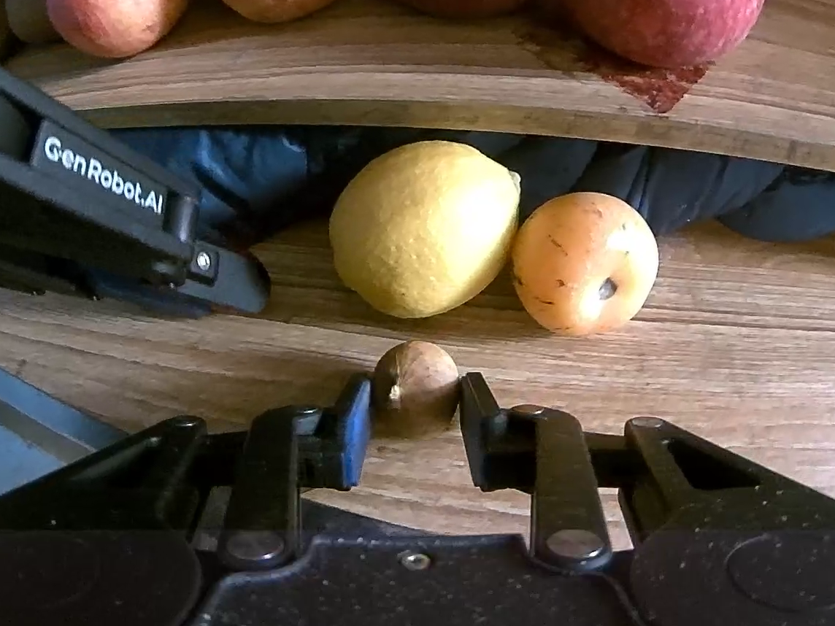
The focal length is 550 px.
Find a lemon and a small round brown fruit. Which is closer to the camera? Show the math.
Lemon: pixel (423, 225), depth: about 15.6 cm
Small round brown fruit: pixel (415, 377), depth: about 13.4 cm
Depths: 13.4 < 15.6
Closer to the camera: small round brown fruit
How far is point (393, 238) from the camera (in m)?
0.159
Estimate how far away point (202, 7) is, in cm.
21.4
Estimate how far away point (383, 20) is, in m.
0.188
